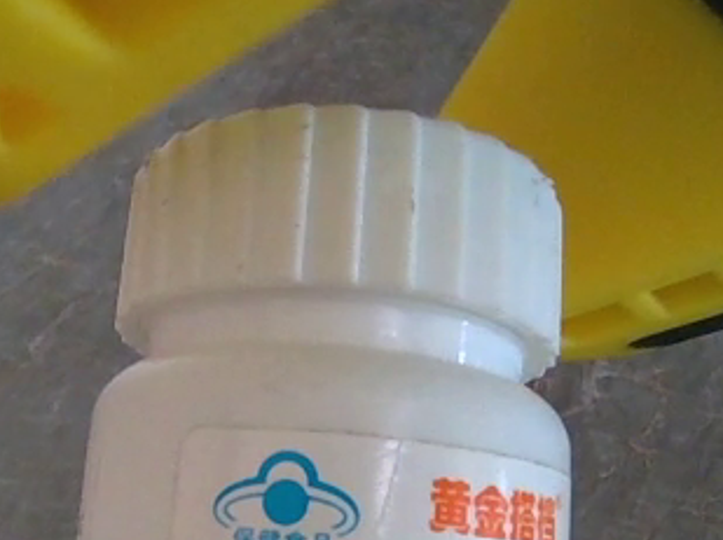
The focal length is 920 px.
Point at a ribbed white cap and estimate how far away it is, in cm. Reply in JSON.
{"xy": [291, 197], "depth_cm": 7.0}
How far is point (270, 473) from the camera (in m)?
0.066
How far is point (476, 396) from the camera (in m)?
0.070
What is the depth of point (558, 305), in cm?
7.9
